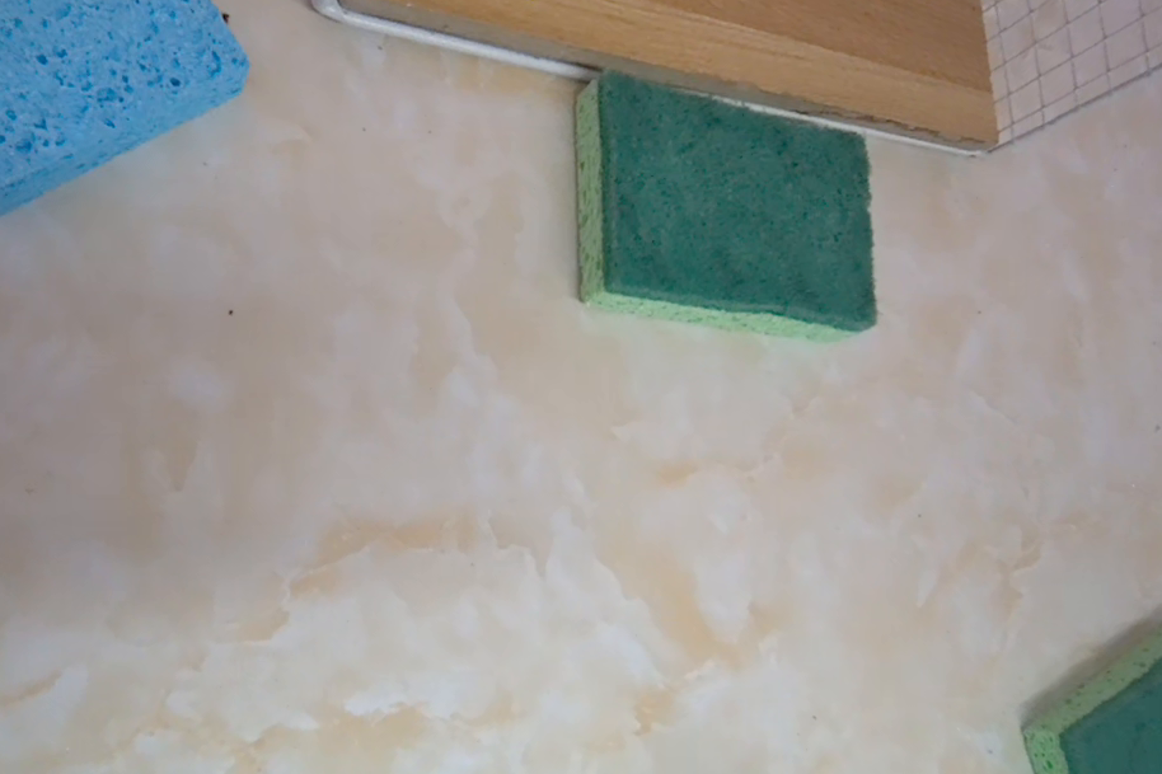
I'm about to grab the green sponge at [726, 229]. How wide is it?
Best guess: 7.4 cm.
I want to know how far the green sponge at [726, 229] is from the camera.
28.7 cm from the camera.
